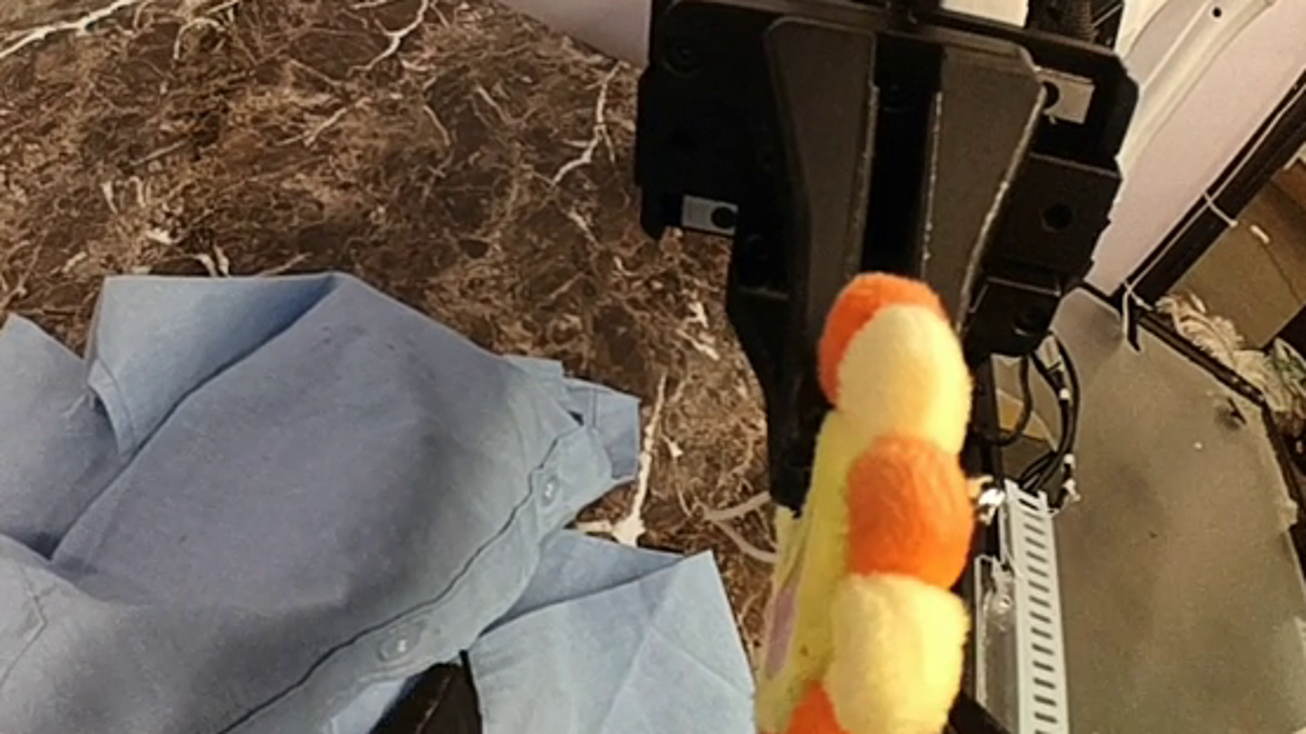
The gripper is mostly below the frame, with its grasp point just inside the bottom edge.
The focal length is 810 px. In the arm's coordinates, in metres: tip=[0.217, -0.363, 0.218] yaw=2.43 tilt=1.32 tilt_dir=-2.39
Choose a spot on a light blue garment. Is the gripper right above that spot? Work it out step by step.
Light blue garment: pixel (205, 532)
Going straight down, the gripper lands at: (667, 708)
Error right in the image ≈ -0.088 m
Error up in the image ≈ 0.068 m
Image right, in the arm's axes = (cos(yaw), sin(yaw)) = (cos(2.43), sin(2.43)) = (-0.757, 0.653)
Image up, in the arm's axes = (-sin(yaw), cos(yaw)) = (-0.653, -0.757)
Move = error right * image right + error up * image up = -0.088 * (-0.757, 0.653) + 0.068 * (-0.653, -0.757) = (0.022, -0.109) m
Goal = tip + move = (0.217, -0.363) + (0.022, -0.109) = (0.239, -0.472) m
Distance to move = sqrt(0.022^2 + (-0.109)^2) = 0.111 m
Lined up (within 0.02 m)? 0.111 >= 0.02, so no
